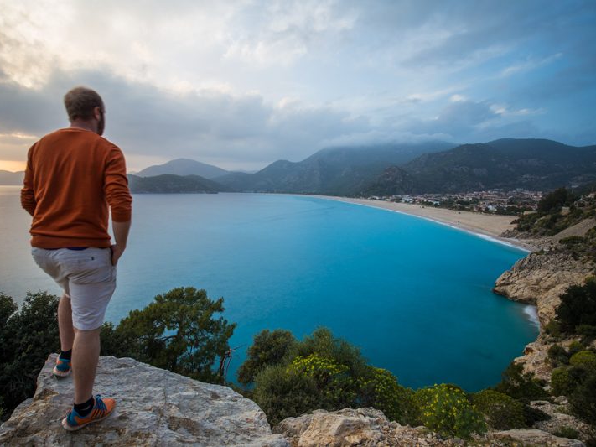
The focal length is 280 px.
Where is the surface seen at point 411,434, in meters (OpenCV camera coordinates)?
(1.79, 3.36, 4.60)

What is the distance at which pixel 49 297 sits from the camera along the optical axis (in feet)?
30.9

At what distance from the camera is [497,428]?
24.8 feet

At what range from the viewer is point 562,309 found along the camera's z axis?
783 inches

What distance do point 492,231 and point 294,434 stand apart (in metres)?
73.1

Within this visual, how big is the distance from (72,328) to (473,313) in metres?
32.6

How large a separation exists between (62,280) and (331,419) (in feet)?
13.9

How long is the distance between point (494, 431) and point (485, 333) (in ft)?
71.2

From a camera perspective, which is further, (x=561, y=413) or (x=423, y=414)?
(x=561, y=413)

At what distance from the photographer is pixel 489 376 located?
1933cm

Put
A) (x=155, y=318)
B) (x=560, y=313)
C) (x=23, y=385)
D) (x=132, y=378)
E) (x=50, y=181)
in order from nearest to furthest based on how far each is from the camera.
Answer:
1. (x=50, y=181)
2. (x=132, y=378)
3. (x=23, y=385)
4. (x=155, y=318)
5. (x=560, y=313)

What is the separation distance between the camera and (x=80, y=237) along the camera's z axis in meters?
2.36

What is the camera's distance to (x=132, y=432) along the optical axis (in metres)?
2.88

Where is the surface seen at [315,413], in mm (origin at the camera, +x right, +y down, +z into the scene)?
(292, 3330, 4971)

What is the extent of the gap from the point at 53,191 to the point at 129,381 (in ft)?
10.1

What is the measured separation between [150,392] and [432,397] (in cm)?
665

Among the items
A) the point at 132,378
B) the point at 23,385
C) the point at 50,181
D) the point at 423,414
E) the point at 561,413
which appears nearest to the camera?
the point at 50,181

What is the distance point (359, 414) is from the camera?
5.40 meters

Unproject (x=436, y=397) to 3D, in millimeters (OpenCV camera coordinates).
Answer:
(3059, 3891, 6454)

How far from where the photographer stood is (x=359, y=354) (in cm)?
1151

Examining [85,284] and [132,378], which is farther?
[132,378]

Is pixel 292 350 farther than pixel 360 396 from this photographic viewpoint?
Yes

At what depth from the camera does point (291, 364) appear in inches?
397
